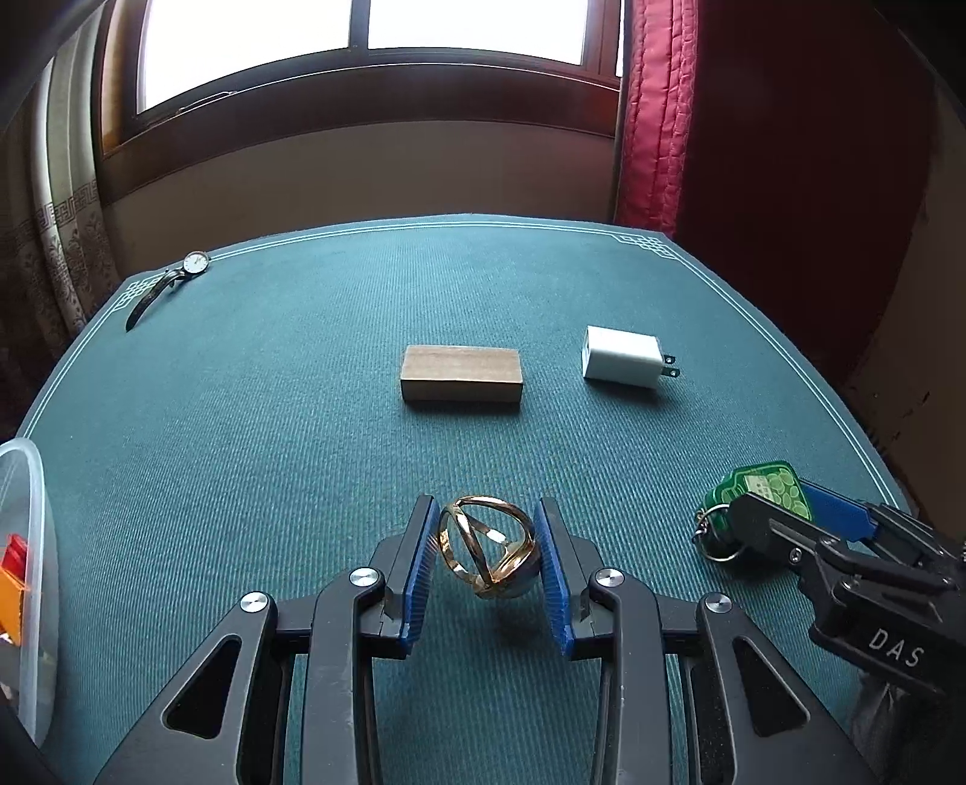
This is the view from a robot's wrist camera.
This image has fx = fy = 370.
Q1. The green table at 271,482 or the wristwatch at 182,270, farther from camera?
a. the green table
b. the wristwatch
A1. b.

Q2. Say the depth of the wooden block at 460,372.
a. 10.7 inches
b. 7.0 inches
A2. b.

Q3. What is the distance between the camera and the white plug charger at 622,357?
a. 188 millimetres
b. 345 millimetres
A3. a.

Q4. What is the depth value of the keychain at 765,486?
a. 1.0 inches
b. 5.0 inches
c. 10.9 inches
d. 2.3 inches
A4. b.

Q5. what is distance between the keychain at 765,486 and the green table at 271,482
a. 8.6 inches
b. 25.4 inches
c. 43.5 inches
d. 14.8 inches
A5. a.

